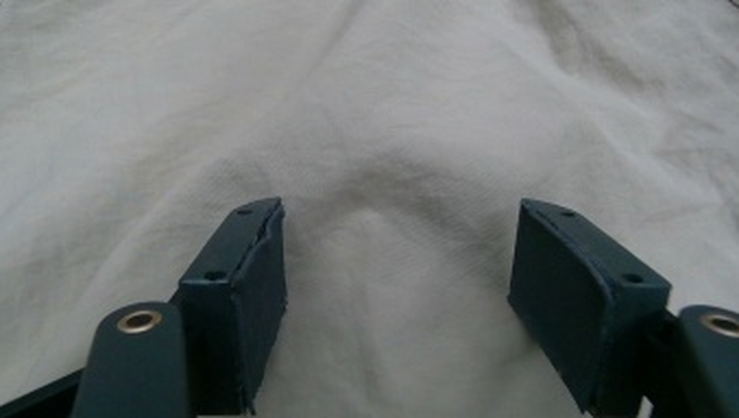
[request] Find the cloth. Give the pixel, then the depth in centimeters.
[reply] (371, 101), 14.8 centimetres
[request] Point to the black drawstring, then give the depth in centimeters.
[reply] not visible
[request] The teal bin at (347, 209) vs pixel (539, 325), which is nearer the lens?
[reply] not visible
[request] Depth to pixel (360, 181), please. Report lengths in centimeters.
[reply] 13.2
